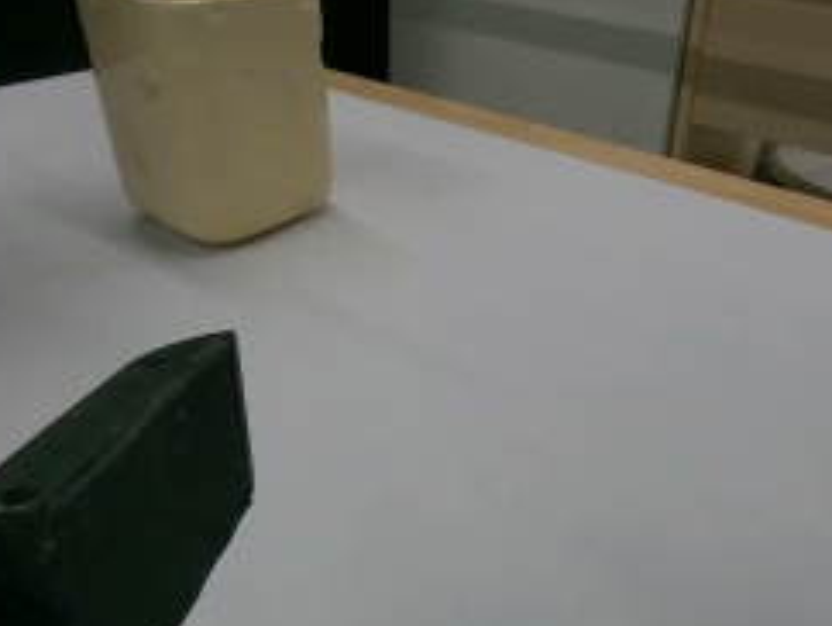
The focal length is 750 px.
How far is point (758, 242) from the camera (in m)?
0.377
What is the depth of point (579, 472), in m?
0.233
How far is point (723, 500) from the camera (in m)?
0.226
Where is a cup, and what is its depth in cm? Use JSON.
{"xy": [204, 49], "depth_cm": 29.6}
